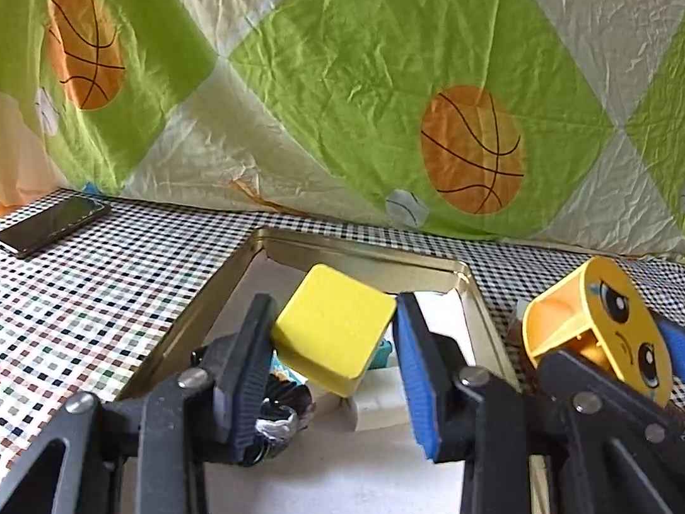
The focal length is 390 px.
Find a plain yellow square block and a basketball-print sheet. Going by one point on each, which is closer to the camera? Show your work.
Plain yellow square block: pixel (332, 328), depth ≈ 10.5 cm
Basketball-print sheet: pixel (345, 28), depth ≈ 39.9 cm
Comparison: 10.5 < 39.9
Closer to the camera: plain yellow square block
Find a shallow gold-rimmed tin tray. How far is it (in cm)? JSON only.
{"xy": [471, 287], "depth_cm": 29.7}
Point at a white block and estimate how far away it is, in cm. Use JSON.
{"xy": [376, 397], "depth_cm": 19.7}
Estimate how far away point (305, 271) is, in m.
0.354
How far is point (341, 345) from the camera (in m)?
0.102
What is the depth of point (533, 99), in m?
0.429
